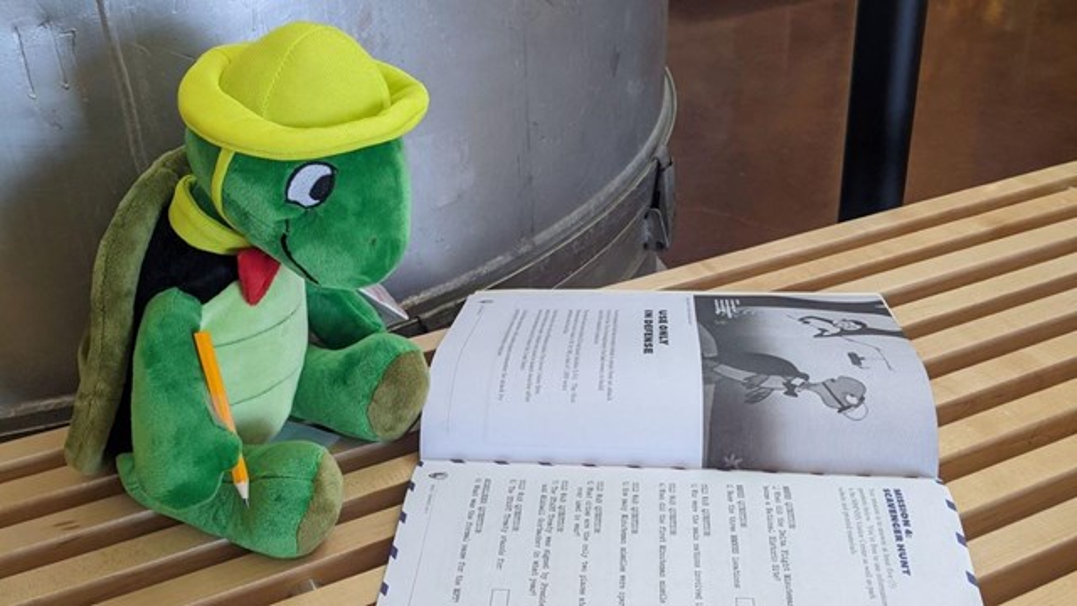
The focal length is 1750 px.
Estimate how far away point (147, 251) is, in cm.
88.6
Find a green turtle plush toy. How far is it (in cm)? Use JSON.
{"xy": [258, 292], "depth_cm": 89.6}
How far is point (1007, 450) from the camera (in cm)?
96.7
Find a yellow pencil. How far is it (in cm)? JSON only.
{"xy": [221, 406], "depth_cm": 89.2}
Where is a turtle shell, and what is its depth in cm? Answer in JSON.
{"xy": [115, 310], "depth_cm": 88.3}
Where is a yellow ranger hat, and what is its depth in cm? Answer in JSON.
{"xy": [298, 95], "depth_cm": 82.2}
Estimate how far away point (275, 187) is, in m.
0.832
